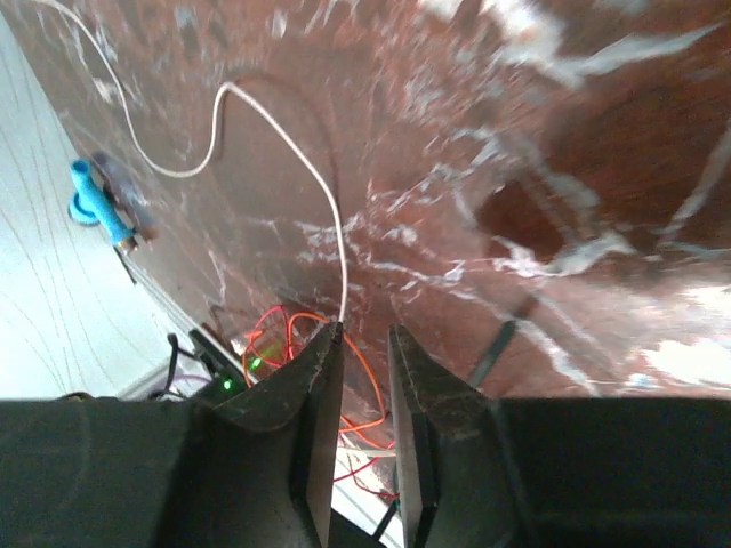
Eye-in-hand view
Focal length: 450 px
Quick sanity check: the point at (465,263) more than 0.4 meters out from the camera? no
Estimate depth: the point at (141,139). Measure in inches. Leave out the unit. 12.9
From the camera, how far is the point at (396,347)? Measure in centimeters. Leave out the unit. 11.6
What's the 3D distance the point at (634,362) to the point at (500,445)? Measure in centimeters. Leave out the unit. 11.9
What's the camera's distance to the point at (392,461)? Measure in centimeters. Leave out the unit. 32.1
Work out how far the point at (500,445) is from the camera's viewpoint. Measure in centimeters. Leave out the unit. 3.2
